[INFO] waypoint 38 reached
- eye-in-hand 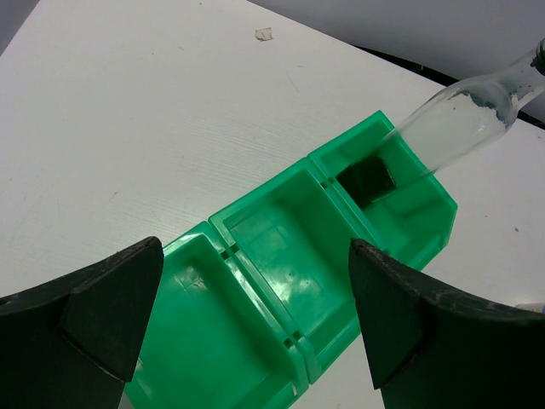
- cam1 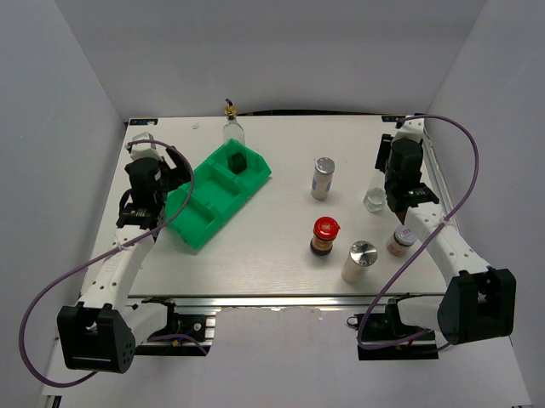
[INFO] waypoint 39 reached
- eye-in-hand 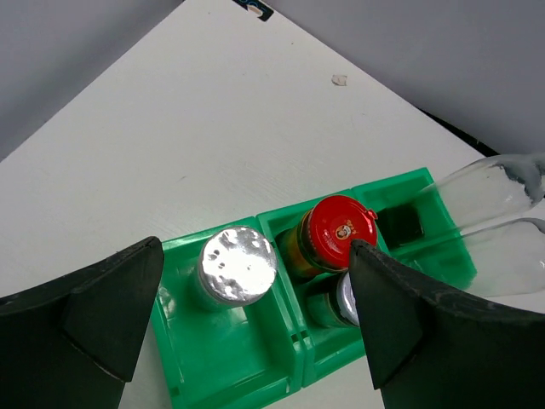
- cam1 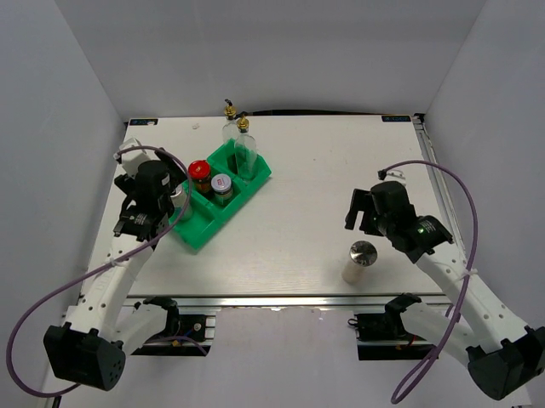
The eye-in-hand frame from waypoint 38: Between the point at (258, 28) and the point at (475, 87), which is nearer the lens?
point at (475, 87)
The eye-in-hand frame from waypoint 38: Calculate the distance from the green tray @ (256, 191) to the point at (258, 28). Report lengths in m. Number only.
0.296
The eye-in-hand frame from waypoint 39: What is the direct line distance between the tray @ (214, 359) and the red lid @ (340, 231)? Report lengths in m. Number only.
0.195
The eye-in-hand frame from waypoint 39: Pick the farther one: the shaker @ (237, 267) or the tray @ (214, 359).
tray
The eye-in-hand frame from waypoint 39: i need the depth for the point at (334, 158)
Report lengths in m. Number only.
0.487
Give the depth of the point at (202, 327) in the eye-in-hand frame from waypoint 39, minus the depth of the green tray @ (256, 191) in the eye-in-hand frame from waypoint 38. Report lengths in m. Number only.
0.052
